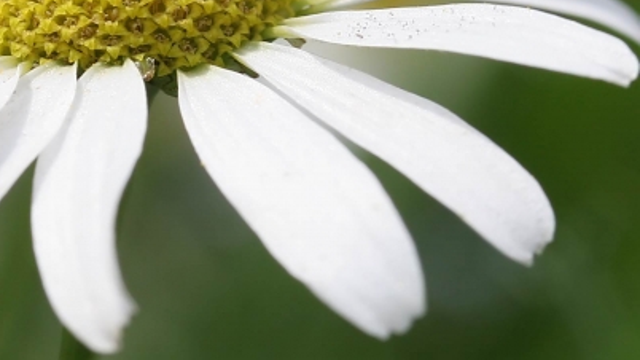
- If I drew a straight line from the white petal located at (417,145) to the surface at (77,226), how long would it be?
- From the white petal located at (417,145) to the surface at (77,226) it is 0.012 m.
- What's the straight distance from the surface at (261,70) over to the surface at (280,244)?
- In the real scene, the surface at (261,70) and the surface at (280,244) are separated by 0.012 m, point to point.
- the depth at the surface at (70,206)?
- Relative to the camera, the surface at (70,206) sits at a depth of 0.054 m.
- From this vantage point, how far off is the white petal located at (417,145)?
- Relative to the camera, the white petal located at (417,145) sits at a depth of 0.056 m.
